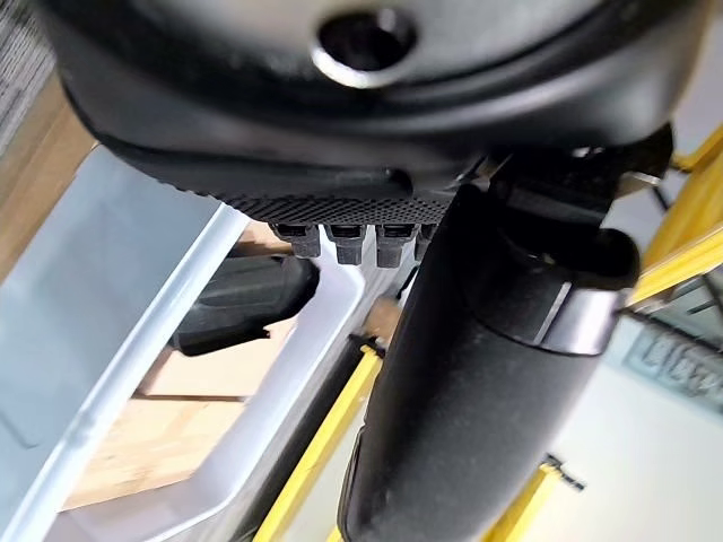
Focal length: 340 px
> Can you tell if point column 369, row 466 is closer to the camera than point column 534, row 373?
No
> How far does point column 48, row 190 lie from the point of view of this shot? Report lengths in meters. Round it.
~0.47 metres
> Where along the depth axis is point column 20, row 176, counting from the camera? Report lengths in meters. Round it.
~0.49 metres
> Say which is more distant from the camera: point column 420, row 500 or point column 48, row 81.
Point column 48, row 81
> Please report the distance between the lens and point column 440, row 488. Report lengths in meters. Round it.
~0.08 metres
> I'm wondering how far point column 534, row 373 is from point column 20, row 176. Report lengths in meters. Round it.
~0.72 metres
